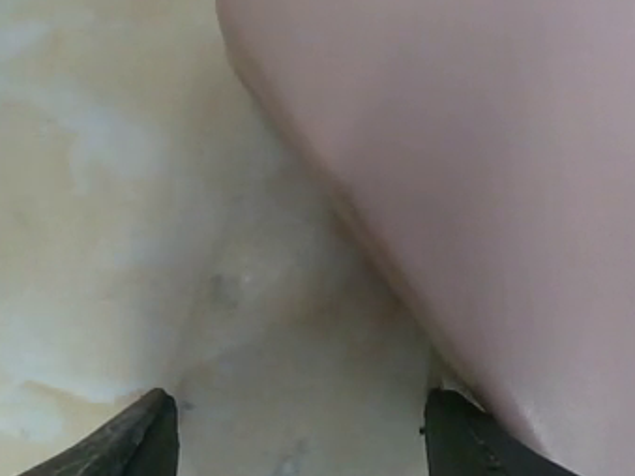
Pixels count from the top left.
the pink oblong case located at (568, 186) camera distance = 12.2 cm
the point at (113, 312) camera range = 14.9 cm
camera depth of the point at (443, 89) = 12.1 cm
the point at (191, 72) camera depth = 14.9 cm
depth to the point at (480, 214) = 12.1 cm
